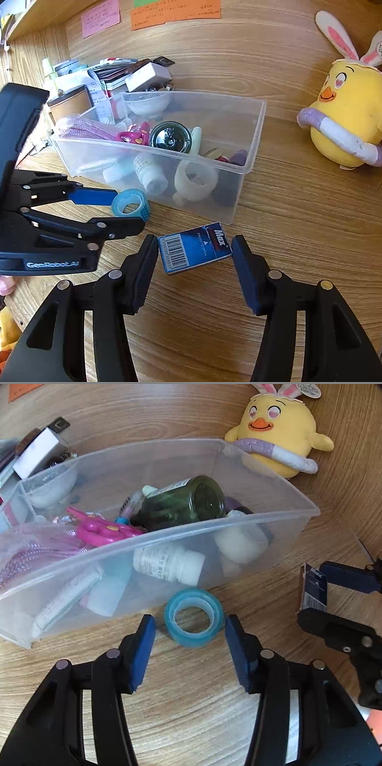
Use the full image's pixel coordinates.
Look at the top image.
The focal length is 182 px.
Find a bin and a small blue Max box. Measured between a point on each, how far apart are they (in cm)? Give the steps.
Bin: at (256, 141), depth ≈ 13.4 cm
Small blue Max box: at (194, 247), depth ≈ 11.7 cm
Gap in the image plane ≈ 9.2 cm
Depth gap = 13.4 - 11.7 = 1.7 cm
Distance = √(gap in the image plane² + depth gap²) = √(9.2² + 1.7²) = 9.4 cm
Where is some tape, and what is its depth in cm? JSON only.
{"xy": [131, 204], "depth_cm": 19.6}
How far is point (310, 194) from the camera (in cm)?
18.9
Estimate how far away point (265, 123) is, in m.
0.318
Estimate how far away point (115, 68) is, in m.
0.279
